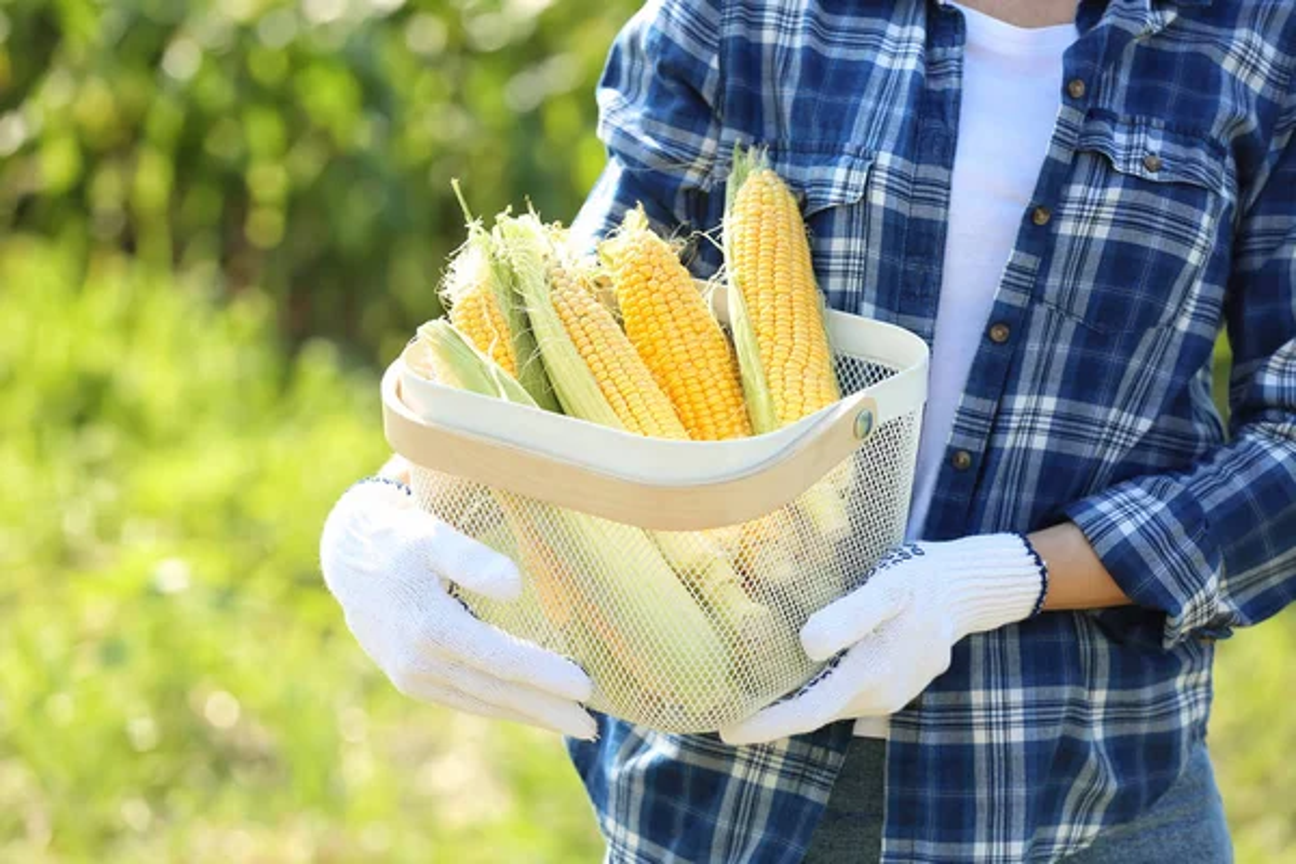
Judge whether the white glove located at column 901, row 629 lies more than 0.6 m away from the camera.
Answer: Yep
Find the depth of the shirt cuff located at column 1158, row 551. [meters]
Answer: 1.52 m
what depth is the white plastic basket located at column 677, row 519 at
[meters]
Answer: 1.34 m
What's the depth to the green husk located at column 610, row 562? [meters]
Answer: 1.38 m
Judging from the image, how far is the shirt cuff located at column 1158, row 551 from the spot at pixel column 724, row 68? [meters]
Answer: 0.36 m
